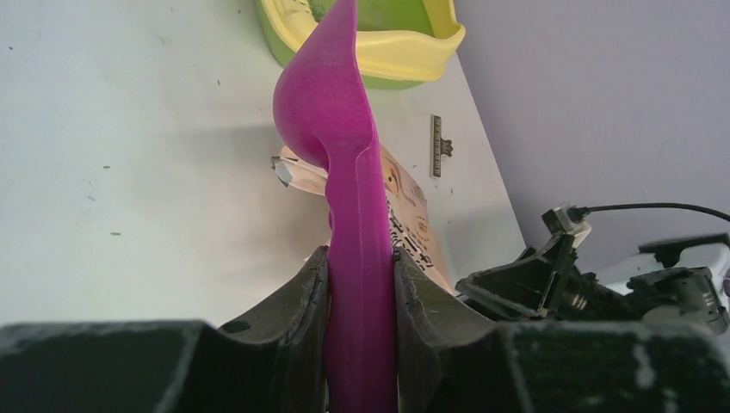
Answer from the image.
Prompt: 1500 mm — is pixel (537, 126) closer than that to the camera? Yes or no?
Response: Yes.

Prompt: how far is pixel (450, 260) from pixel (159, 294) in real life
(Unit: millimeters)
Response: Around 475 mm.

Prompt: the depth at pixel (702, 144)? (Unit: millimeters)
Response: Around 655 mm.

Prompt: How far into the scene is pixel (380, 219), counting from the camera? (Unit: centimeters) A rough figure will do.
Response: Around 14 cm.

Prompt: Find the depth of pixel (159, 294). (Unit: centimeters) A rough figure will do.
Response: Around 38 cm.

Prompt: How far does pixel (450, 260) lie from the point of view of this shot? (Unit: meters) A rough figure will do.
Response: Around 0.68 m.

